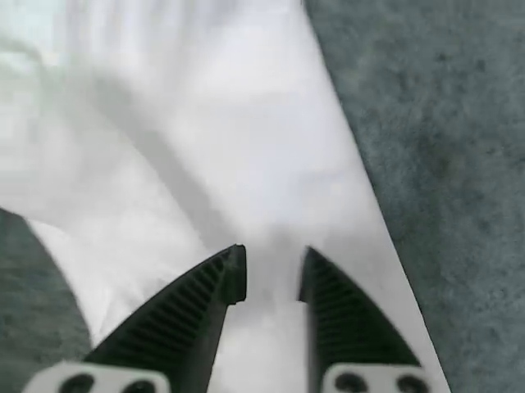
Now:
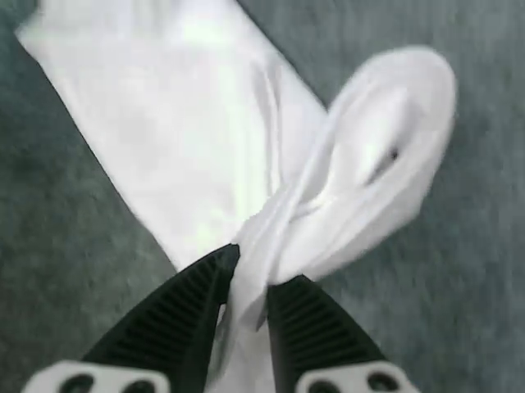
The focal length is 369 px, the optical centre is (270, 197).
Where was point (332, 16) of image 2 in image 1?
[428, 79]
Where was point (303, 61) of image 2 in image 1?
[371, 125]
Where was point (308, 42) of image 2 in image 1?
[386, 103]
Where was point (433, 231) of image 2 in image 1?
[443, 361]
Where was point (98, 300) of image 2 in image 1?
[8, 344]
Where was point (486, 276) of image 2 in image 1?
out of view
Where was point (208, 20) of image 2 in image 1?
[266, 30]
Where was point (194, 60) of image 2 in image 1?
[229, 79]
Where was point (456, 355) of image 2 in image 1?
out of view
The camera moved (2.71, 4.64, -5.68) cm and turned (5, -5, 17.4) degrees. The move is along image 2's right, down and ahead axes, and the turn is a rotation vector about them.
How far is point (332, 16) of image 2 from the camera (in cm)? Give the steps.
In image 1: (428, 79)
Lens distortion: small
Corrected for the turn = (428, 79) rotated by (-5, 5, -17.4) degrees = (423, 63)
Disparity in x = 423 - 332 = 91 px
Pixels from centre = 423 - 270 = 153 px
Depth = (focal length * move right - pixels from centre * move ahead) / disparity = (369 * 2.71 - 153 * (-5.68)) / 91 = (999.99 - (-869.04)) / 91 = 1869.03 / 91 = 20.5 cm
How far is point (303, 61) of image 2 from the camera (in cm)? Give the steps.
In image 1: (371, 125)
Lens distortion: small
Corrected for the turn = (371, 125) rotated by (-5, 5, -17.4) degrees = (382, 124)
Disparity in x = 382 - 303 = 79 px
Pixels from centre = 382 - 270 = 112 px
Depth = (focal length * move right - pixels from centre * move ahead) / disparity = (369 * 2.71 - 112 * (-5.68)) / 79 = (999.99 - (-636.16)) / 79 = 1636.15 / 79 = 20.7 cm
